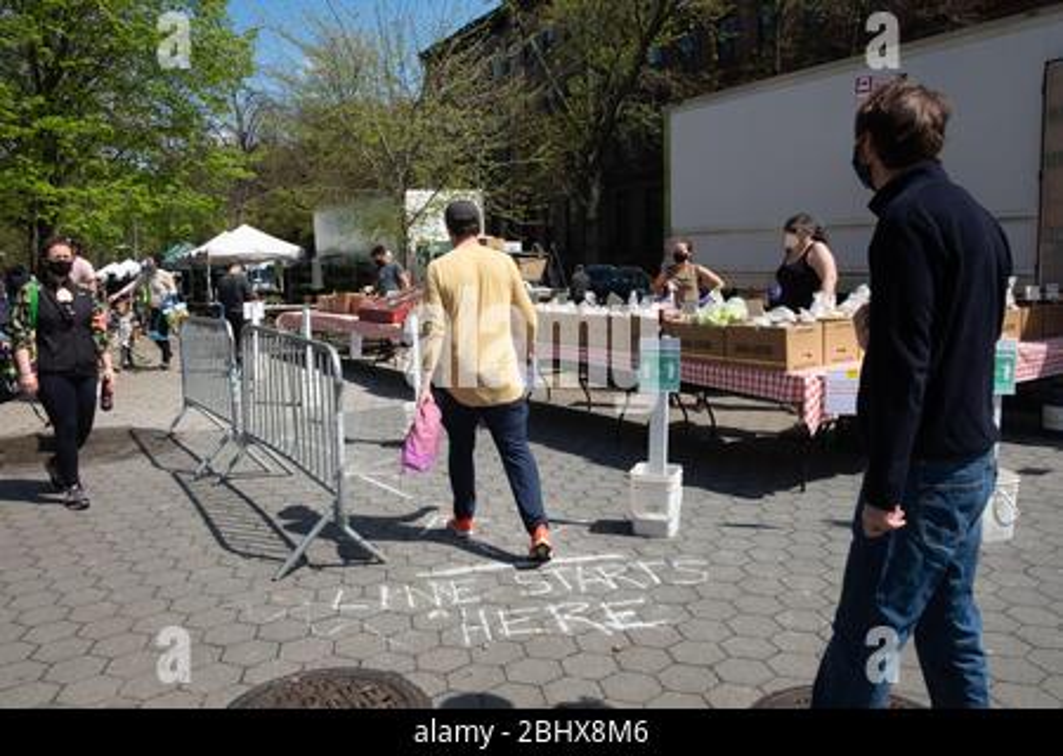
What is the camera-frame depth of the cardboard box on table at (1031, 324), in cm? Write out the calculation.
Opposite edges: (1032, 304), (1032, 339)
Actual span across the line of sight ≈ 30.1 cm
Span in pixels = 339 − 304 = 35 px
Focal length ≈ 880 px
Depth = focal length × actual span ÷ span in pixels = 880 × 30.1 ÷ 35 = 756.8 cm
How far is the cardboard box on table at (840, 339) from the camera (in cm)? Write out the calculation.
Opposite edges: (840, 318), (840, 365)
Actual span across the line of sight ≈ 33.0 cm
Span in pixels = 365 − 318 = 47 px
Depth = focal length × actual span ÷ span in pixels = 880 × 33.0 ÷ 47 = 617.9 cm
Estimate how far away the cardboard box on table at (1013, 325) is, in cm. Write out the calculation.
Opposite edges: (1017, 306), (1010, 339)
Actual span across the line of sight ≈ 27.6 cm
Span in pixels = √((1017 − 1010)² + (339 − 306)²) = 34 px
Depth = focal length × actual span ÷ span in pixels = 880 × 27.6 ÷ 34 = 714.4 cm
